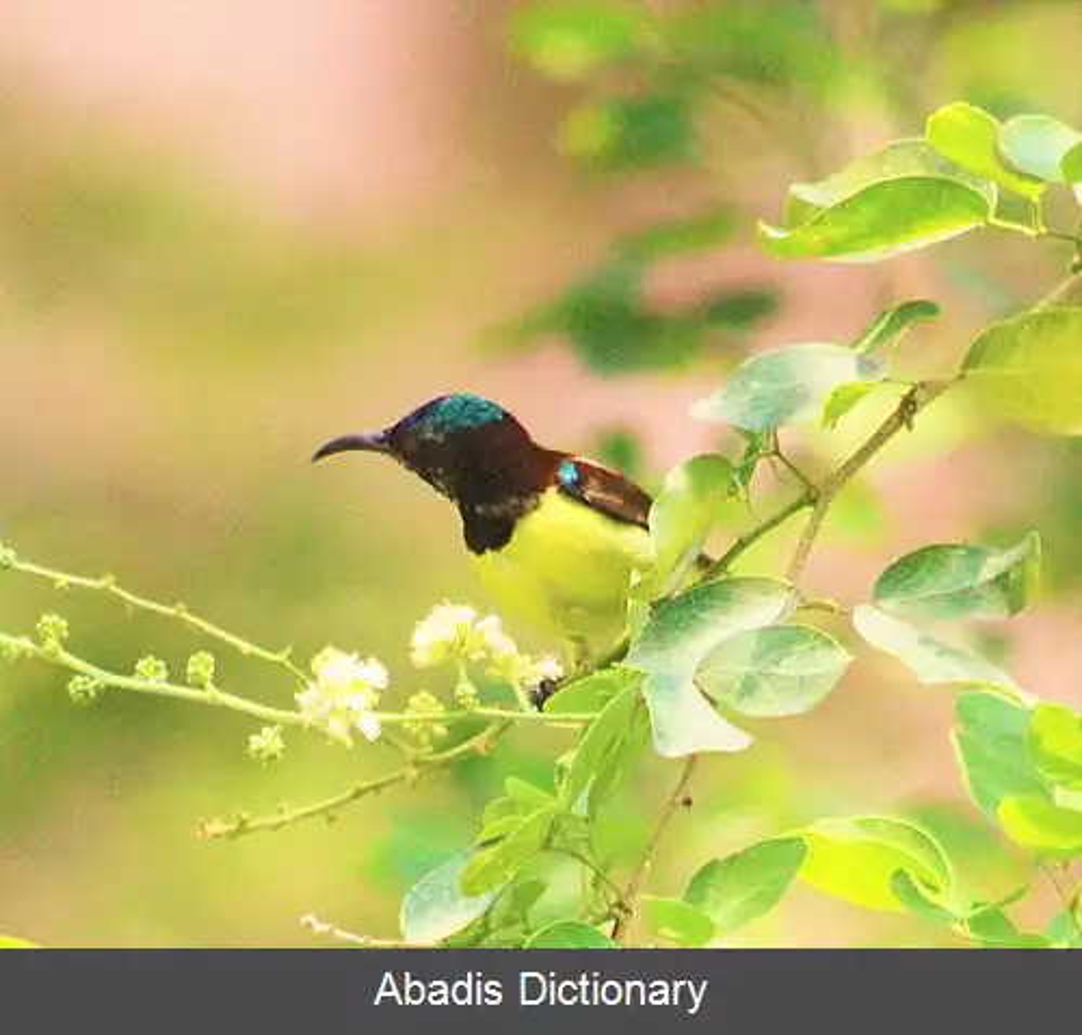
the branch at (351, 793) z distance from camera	41 cm
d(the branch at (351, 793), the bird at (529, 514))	15 cm
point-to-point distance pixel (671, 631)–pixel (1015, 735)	5 cm
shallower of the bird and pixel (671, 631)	Pixel (671, 631)
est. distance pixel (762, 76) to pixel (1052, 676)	18 cm
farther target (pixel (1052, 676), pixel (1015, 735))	Pixel (1052, 676)
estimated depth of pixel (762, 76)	69 cm
